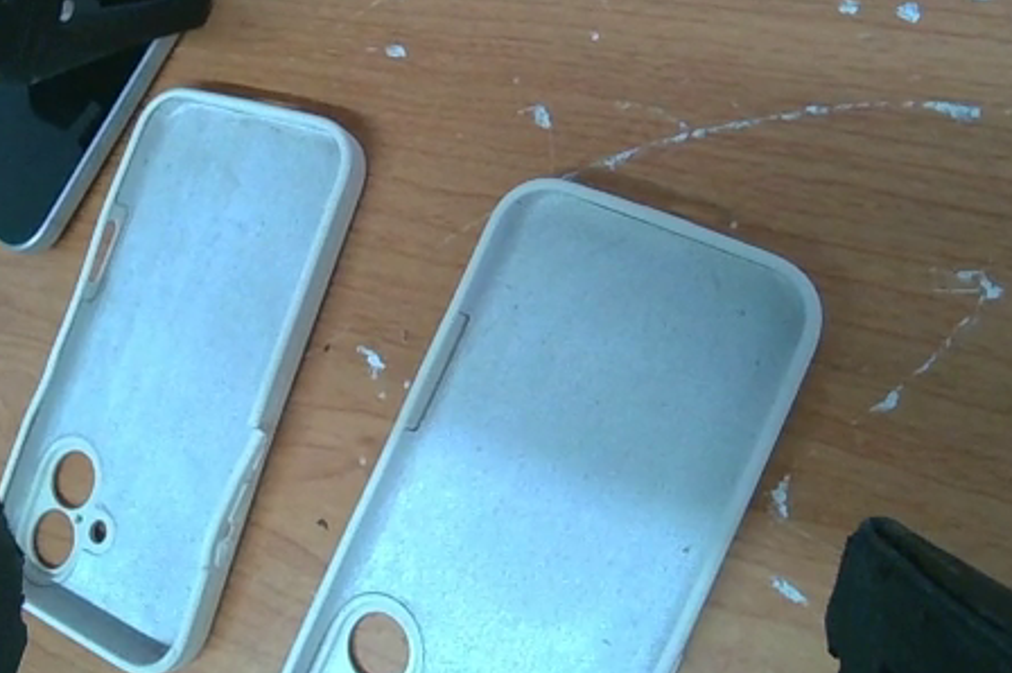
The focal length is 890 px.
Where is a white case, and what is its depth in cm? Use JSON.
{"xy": [224, 222], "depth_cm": 25.6}
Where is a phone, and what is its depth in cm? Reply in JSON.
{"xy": [14, 154], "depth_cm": 28.1}
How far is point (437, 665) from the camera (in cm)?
19.9
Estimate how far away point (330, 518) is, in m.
0.22
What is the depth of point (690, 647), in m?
0.18
